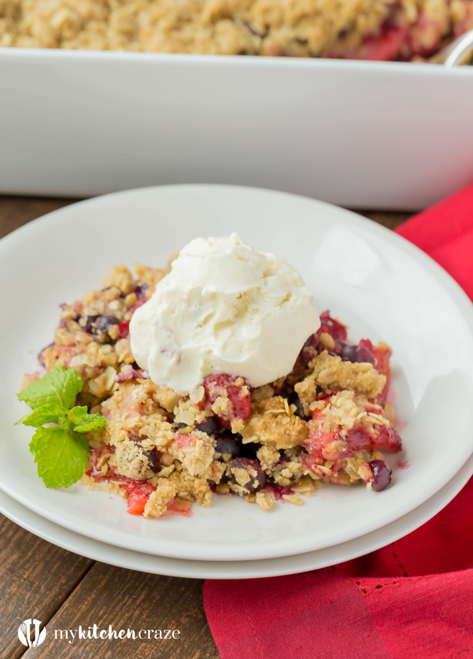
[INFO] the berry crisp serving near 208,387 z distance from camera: 294mm.
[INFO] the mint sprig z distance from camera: 290mm.
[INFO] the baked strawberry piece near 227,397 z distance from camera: 292mm.
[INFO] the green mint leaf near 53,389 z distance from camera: 299mm.
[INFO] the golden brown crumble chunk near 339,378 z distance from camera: 305mm.
